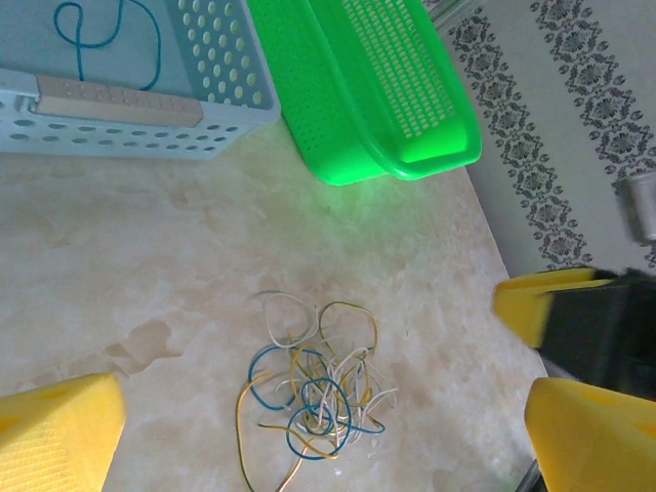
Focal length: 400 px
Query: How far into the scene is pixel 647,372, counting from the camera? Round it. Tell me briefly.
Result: Looking through the camera, pixel 647,372 is about 0.21 metres away.
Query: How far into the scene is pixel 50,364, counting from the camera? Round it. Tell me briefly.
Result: Looking through the camera, pixel 50,364 is about 0.21 metres away.
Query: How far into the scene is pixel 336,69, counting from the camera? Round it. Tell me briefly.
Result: Looking through the camera, pixel 336,69 is about 0.31 metres away.
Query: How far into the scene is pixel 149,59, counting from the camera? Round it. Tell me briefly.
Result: Looking through the camera, pixel 149,59 is about 0.31 metres away.
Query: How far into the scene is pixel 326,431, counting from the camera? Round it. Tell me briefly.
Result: Looking through the camera, pixel 326,431 is about 0.31 metres away.
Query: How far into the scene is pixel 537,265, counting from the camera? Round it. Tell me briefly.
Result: Looking through the camera, pixel 537,265 is about 0.70 metres away.
